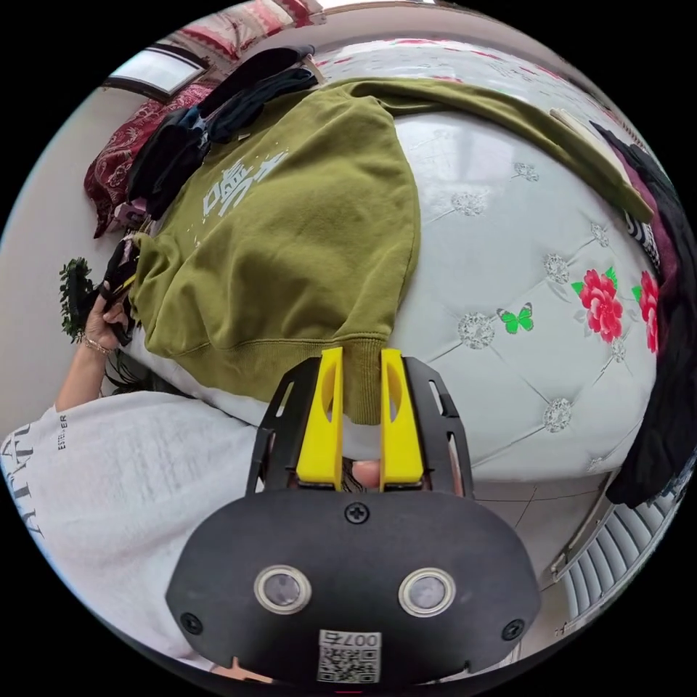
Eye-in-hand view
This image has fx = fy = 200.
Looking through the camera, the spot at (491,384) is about 157 mm away.
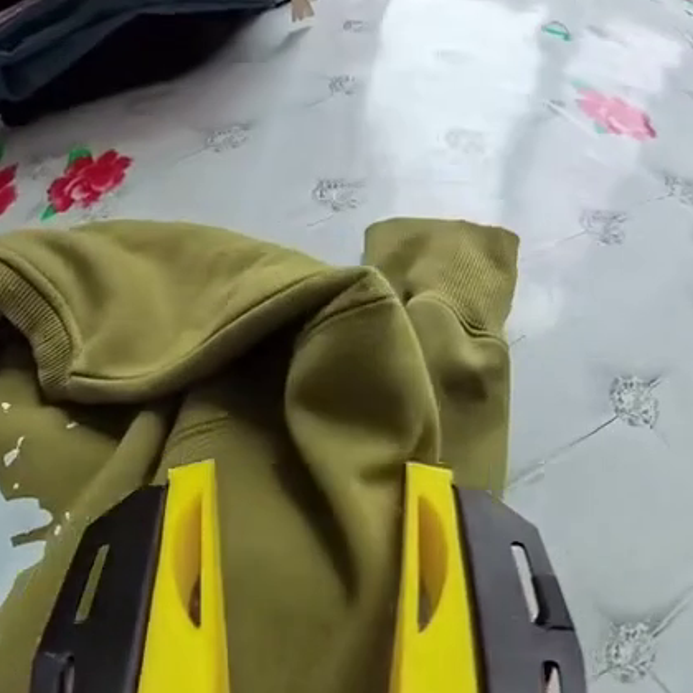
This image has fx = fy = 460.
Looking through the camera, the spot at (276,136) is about 392 mm away.
